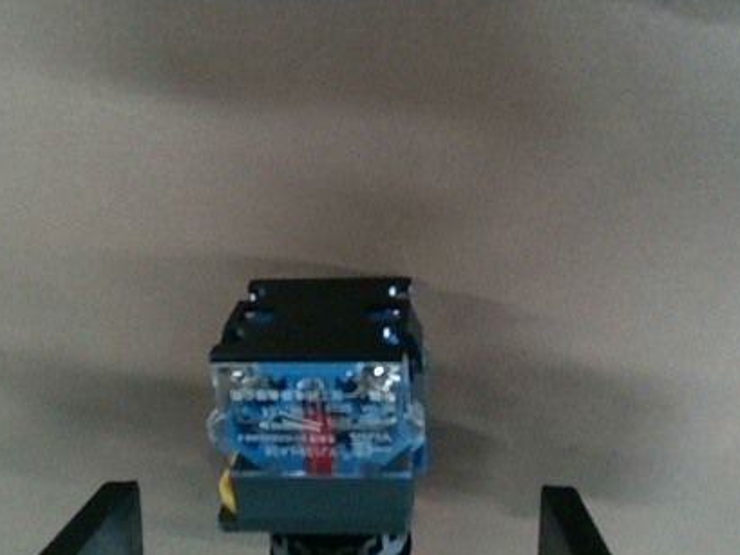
Q: From what the wrist cam shows, up or down to be dead-on the red button at <335, 447>? Format: JSON
A: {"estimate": "up"}
